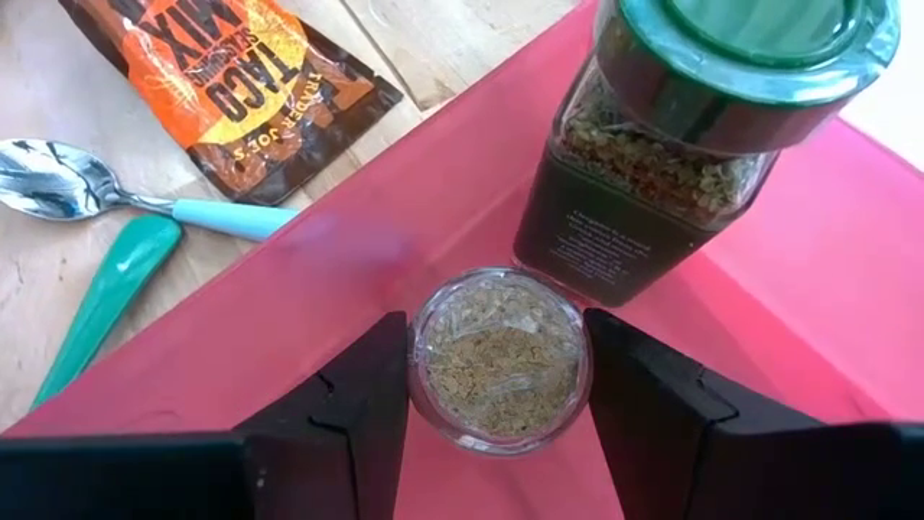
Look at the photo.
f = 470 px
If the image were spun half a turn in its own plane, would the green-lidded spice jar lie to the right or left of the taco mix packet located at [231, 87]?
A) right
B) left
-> B) left
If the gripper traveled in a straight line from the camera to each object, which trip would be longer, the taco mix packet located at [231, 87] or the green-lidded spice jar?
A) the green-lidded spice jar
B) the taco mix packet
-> B) the taco mix packet
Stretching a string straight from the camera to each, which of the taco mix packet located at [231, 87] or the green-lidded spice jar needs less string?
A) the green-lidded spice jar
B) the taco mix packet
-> A) the green-lidded spice jar
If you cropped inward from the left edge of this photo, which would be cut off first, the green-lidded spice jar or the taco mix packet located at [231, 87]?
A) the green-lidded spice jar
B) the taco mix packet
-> B) the taco mix packet
